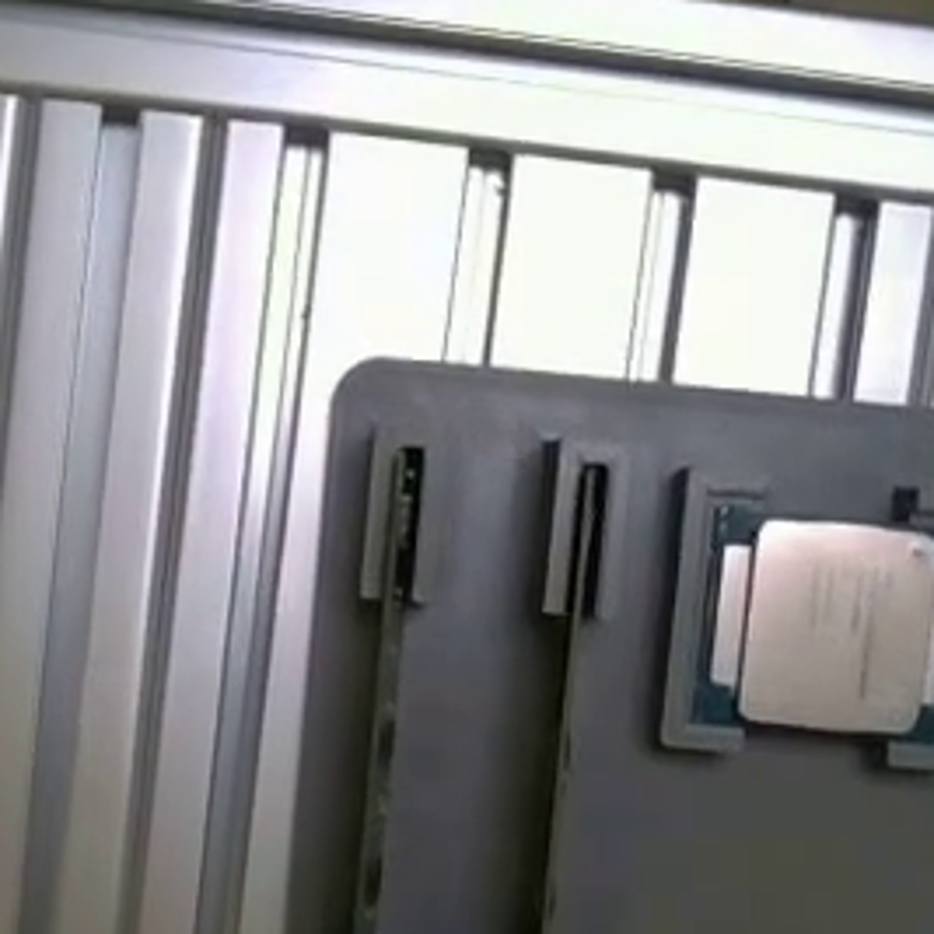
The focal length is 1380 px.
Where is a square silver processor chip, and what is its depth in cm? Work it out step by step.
Location: (841, 655)
Opposite edges: (718, 614), (930, 637)
Size in pixels = √((930 − 718)² + (637 − 614)²) = 213 px
True size ≈ 4.3 cm
Depth = focal length × true size / size in pixels = 1380 × 4.3 / 213 = 27.9 cm
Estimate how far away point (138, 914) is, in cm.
30.5
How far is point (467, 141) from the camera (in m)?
0.296
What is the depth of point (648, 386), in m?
0.290
